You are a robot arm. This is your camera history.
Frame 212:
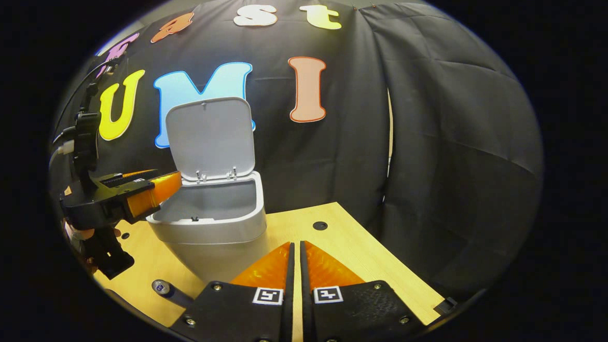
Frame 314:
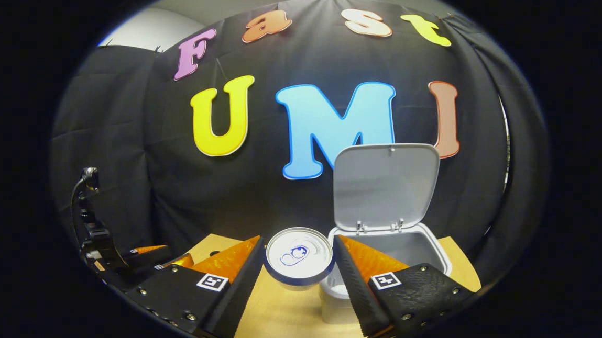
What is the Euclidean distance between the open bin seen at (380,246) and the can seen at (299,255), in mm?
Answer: 286 mm
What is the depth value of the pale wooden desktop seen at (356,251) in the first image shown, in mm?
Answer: 421 mm
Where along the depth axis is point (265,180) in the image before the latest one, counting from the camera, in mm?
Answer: 604 mm
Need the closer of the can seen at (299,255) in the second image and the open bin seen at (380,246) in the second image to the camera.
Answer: The can
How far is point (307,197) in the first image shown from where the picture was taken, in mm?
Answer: 699 mm
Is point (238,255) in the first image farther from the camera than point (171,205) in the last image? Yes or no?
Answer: No
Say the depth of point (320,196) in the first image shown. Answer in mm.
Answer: 723 mm
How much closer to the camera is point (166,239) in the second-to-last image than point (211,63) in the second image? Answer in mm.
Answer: 310 mm
